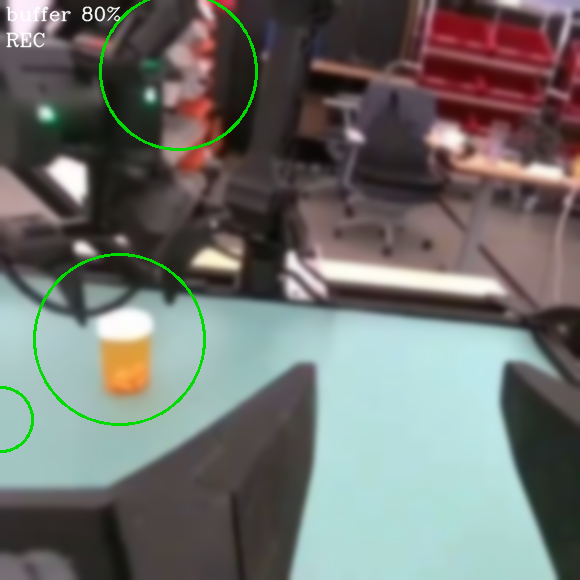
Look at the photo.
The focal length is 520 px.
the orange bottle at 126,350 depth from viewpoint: 17.7 inches
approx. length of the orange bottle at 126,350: 3.0 inches
